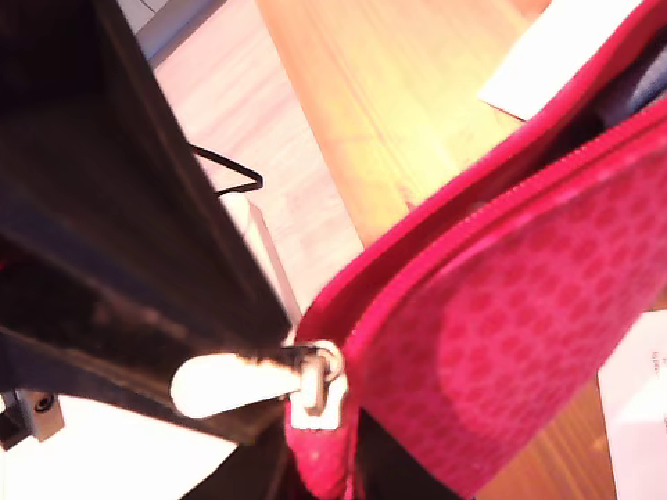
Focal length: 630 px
[request] What's the range from the camera to point column 311, row 423? Report lengths in m. Tell me briefly.
[reply] Depth: 0.10 meters.
[request] Please report the distance between the lens and point column 312, row 382. Report lengths in m. Tell me briefly.
[reply] About 0.10 meters from the camera.
[request] What distance separates point column 440, row 63 from the camera? Report lengths in m. Tell me briefly.
[reply] About 0.50 meters from the camera.
[request] Please estimate how far point column 535, row 349 lies from point column 440, row 63. Report lengths in m. Answer in a sentence.
[reply] The distance is about 0.39 meters.
[request] distance from camera to point column 243, row 36? Report lengths in m. Answer in a sentence.
[reply] It's roughly 2.21 meters from the lens.
[request] depth of point column 358, row 42
Report lengths in m. Tell me briefly.
[reply] Somewhere near 0.57 meters.
[request] depth check: point column 535, row 349 vs point column 308, row 99, which is farther
Answer in a sentence.
[reply] My answer is point column 308, row 99.
